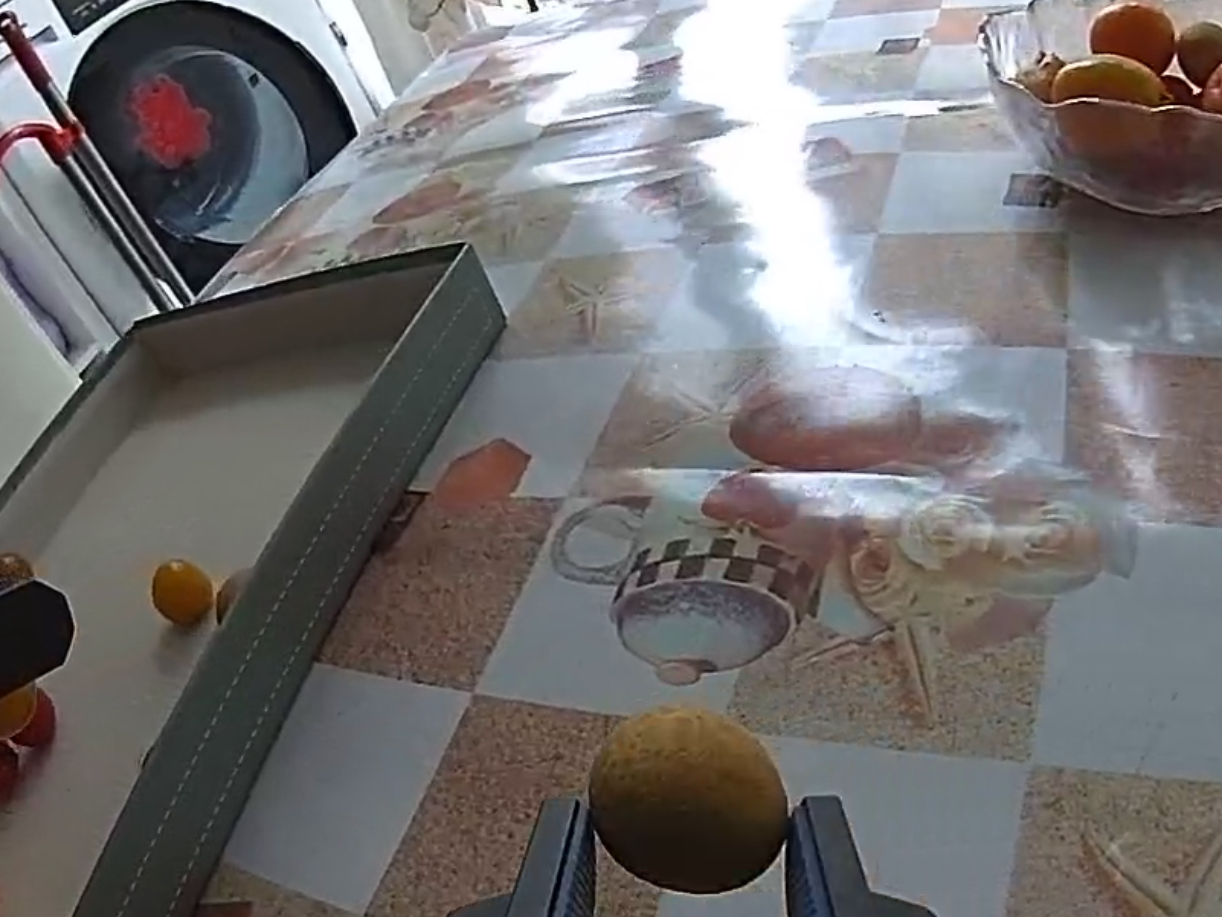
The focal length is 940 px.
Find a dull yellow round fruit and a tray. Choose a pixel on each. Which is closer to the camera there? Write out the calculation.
Dull yellow round fruit: at (688, 801), depth ≈ 11.5 cm
Tray: at (344, 467), depth ≈ 25.6 cm
Depths: 11.5 < 25.6
Closer: dull yellow round fruit
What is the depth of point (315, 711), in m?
0.240
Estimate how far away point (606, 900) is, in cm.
18.3
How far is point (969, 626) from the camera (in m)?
0.198
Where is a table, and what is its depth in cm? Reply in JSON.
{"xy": [1164, 467], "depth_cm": 20.7}
